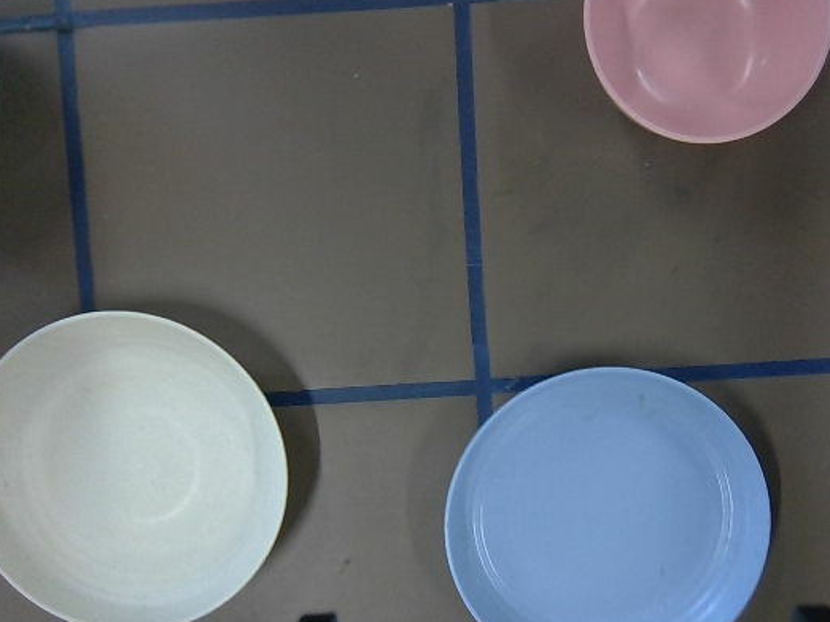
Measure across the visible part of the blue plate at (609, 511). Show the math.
Real size ≈ 20.4 cm
Opposite edges: (463, 596), (753, 451)
Apparent size = sqrt((753 - 463)^2 + (596 - 451)^2) = 324 px
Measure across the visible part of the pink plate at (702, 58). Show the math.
Real size ≈ 12.9 cm
Opposite edges: (592, 60), (824, 60)
Apparent size = 824 - 592 = 232 px
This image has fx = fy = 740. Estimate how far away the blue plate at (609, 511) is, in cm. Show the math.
Depth = focal length * real size / apparent size = 740 * 20.4 / 324 = 46.6 cm
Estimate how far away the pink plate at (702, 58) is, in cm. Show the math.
Depth = focal length * real size / apparent size = 740 * 12.9 / 232 = 41.1 cm
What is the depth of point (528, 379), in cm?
47.4
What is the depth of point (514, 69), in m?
0.46
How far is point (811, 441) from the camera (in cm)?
47.7
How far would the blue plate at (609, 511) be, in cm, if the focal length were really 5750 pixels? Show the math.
Depth = focal length * real size / apparent size = 5750 * 20.4 / 324 = 362.0 cm
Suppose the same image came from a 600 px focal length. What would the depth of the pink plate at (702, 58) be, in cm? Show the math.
Depth = focal length * real size / apparent size = 600 * 12.9 / 232 = 33.4 cm
